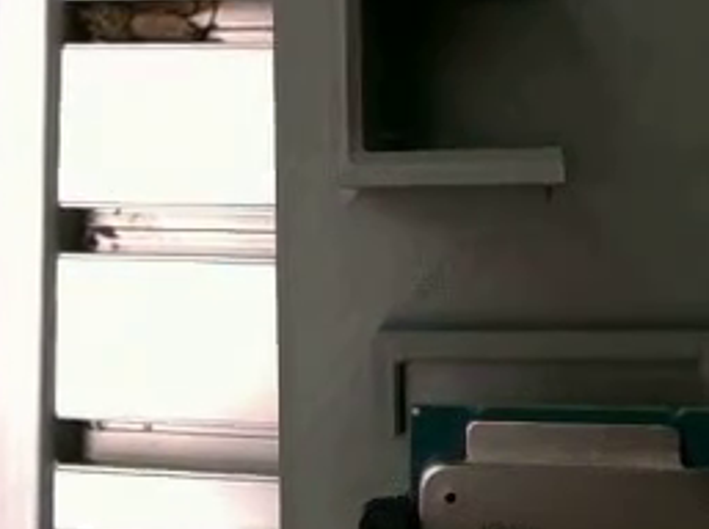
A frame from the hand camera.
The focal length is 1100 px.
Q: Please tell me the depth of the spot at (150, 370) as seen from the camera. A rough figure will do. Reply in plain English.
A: It's about 205 millimeters away.
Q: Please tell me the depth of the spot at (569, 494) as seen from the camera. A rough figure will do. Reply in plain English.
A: It's about 148 millimeters away.
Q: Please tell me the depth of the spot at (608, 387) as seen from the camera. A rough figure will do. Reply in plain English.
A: It's about 178 millimeters away.
